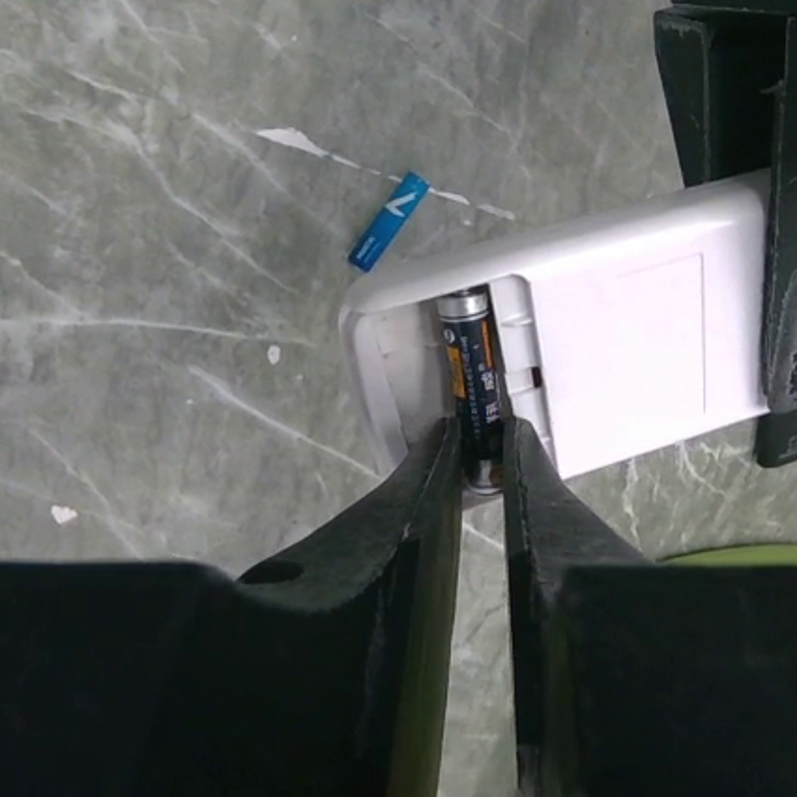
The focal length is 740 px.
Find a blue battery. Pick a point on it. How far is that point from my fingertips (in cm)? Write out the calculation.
Where the fingertips would meet: at (481, 435), depth: about 14.9 cm
Blue battery: at (391, 223), depth: about 28.8 cm
Forward = object depth - fingertip depth = 28.8 - 14.9 = 13.9 cm
Right of the fingertips: about -4.0 cm
Down from the fingertips: about -6.6 cm
Total distance = sqrt(forward^2 + right^2 + down^2) = sqrt(13.9^2 + (-4.0)^2 + (-6.6)^2) = 15.9 cm
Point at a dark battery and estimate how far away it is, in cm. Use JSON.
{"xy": [472, 376], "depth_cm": 13.8}
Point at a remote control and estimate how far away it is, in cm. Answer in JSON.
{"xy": [644, 339], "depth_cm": 14.5}
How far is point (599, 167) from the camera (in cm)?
32.3
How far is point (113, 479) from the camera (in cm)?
29.8
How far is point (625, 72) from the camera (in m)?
0.31
